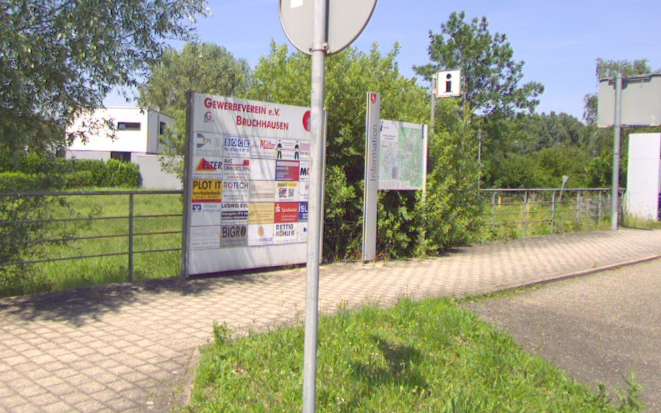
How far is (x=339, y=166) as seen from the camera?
9944 mm

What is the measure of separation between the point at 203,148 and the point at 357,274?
2606 millimetres

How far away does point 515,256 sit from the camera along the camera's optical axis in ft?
37.7

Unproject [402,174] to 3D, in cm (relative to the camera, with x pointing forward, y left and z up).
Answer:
(1051, -104, 48)

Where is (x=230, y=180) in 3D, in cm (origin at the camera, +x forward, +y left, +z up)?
(798, 121, 30)

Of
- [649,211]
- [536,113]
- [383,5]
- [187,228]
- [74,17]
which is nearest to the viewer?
[383,5]

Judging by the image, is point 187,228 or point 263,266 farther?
point 263,266

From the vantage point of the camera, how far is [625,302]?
852cm

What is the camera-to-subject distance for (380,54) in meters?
12.1

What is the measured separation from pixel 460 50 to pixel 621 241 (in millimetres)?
36546

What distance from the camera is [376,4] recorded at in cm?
305

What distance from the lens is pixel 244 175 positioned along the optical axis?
816 centimetres

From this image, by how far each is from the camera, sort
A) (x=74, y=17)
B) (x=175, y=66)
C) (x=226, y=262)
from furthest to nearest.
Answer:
(x=226, y=262) > (x=175, y=66) > (x=74, y=17)

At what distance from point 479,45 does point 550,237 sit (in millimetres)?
37542

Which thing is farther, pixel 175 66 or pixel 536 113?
pixel 536 113

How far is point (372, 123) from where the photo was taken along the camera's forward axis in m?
9.81

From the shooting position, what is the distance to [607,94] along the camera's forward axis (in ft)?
61.0

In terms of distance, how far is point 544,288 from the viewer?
355 inches

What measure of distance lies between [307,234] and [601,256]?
5626 millimetres

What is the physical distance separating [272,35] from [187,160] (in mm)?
4097

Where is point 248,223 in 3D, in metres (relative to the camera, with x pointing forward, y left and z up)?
(8.23, 1.03, -0.20)

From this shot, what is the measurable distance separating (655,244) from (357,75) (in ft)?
25.6

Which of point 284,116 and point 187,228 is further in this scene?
point 284,116
